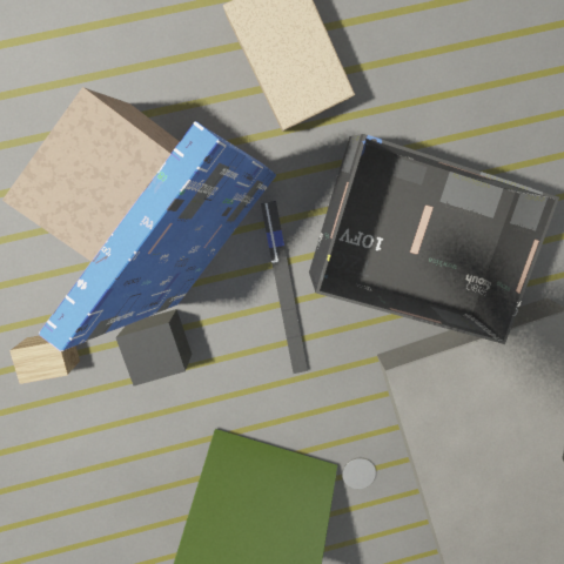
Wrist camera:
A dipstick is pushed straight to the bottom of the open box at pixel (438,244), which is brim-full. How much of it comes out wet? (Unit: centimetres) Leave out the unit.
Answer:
5.6
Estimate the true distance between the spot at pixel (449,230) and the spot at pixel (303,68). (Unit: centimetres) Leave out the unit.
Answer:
13.8
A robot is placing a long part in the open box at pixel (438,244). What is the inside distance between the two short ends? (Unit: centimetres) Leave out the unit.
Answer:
11.2
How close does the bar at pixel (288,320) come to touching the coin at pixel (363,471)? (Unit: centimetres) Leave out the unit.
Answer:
7.5
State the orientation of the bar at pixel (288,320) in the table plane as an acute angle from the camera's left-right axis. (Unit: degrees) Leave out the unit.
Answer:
80
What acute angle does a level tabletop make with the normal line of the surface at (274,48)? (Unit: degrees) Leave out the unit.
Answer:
90
